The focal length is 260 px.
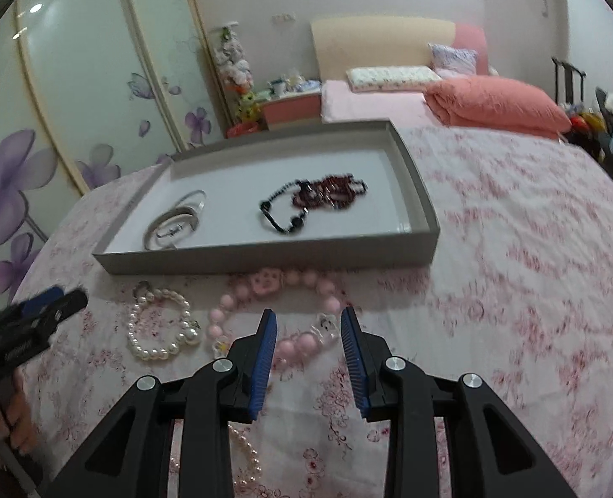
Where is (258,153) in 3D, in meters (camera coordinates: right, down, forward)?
(-0.065, -0.129, 0.330)

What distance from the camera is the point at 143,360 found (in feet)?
0.516

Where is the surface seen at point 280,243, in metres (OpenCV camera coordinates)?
(-0.017, -0.004, 0.164)

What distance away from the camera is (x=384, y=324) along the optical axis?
14.9cm

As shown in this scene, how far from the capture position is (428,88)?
1136 millimetres

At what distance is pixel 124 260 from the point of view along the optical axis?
203 mm

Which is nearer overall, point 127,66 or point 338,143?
point 338,143

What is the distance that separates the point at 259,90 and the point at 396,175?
218.8 centimetres

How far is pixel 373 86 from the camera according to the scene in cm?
142.5

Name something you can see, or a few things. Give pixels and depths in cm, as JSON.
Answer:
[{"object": "pink floral cloth", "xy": [520, 238], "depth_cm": 16.6}]

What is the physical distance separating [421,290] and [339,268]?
0.059m

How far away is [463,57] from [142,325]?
2405 millimetres

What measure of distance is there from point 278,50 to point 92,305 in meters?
2.229

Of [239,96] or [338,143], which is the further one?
[239,96]

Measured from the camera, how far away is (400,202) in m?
0.220

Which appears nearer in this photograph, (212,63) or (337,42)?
(337,42)

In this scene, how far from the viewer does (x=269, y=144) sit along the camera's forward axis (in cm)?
32.4

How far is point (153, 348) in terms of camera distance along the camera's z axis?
162 millimetres
